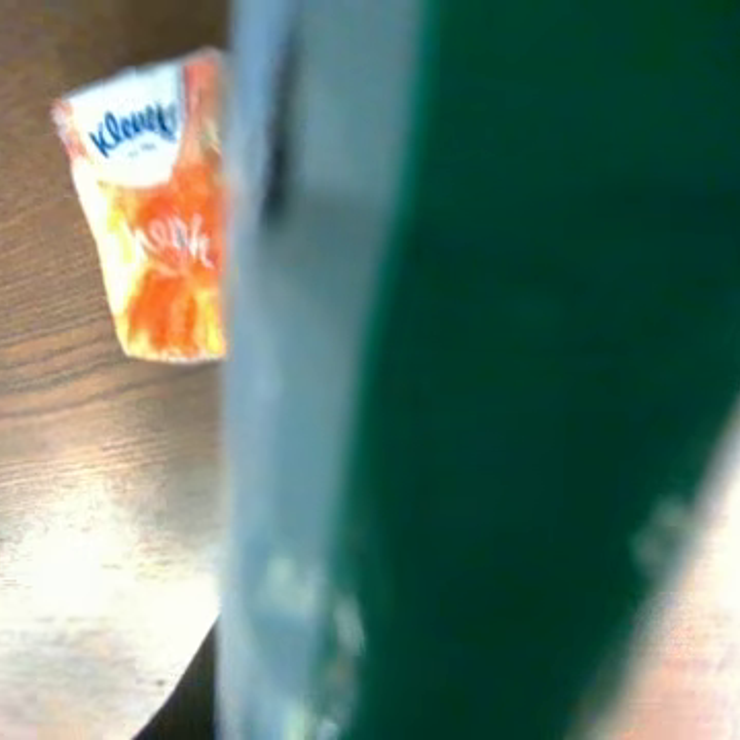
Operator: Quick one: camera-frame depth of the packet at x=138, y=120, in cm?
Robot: Close to 16.6 centimetres.
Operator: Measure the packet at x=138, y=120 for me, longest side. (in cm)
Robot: My estimate is 7.8 centimetres.
